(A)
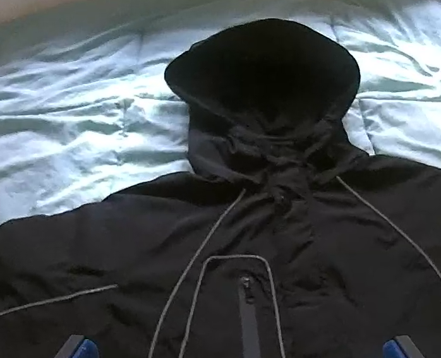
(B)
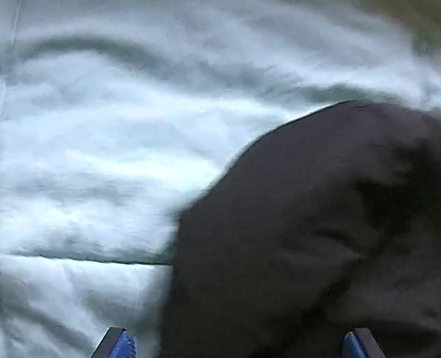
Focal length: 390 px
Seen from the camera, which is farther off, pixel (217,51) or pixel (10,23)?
pixel (217,51)

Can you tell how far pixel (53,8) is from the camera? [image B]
around 0.205 m

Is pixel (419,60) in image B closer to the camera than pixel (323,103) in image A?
yes

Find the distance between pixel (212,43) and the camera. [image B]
around 0.255 m

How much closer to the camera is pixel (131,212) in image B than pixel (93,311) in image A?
0.198 m

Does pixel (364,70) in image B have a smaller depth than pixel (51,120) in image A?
yes

